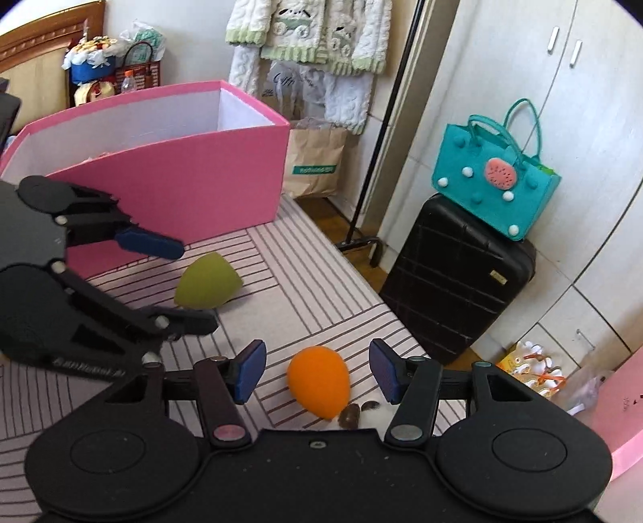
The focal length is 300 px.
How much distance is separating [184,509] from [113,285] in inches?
9.31

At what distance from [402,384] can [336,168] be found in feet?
3.832

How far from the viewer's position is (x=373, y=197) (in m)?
1.172

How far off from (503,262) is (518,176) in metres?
0.207

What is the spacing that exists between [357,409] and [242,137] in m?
0.207

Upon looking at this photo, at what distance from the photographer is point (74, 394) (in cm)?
14.7

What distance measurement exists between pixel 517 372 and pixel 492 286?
1.147ft

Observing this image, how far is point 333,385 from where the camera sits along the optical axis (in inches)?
6.51

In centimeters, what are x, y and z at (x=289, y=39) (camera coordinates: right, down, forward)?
(-8.5, -73.4, 70.0)

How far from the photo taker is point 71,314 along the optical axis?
9.3 cm

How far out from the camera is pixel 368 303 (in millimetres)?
259

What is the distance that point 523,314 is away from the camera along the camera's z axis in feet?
2.636

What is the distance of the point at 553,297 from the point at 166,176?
0.978 meters

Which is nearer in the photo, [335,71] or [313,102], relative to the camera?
[335,71]

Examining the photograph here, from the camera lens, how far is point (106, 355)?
0.320 feet

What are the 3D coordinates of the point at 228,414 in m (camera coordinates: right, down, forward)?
(-0.022, 0.034, 0.067)

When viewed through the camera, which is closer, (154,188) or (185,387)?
(185,387)

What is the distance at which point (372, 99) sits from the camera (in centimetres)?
102.7

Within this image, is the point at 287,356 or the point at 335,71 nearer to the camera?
the point at 287,356

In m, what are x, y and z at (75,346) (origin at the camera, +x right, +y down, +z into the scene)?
(-0.094, 0.026, 0.086)

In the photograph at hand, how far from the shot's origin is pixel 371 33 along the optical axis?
0.743 metres

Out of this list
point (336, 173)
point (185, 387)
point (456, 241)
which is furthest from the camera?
point (336, 173)

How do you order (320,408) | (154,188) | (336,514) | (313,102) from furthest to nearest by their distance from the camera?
(313,102)
(154,188)
(320,408)
(336,514)
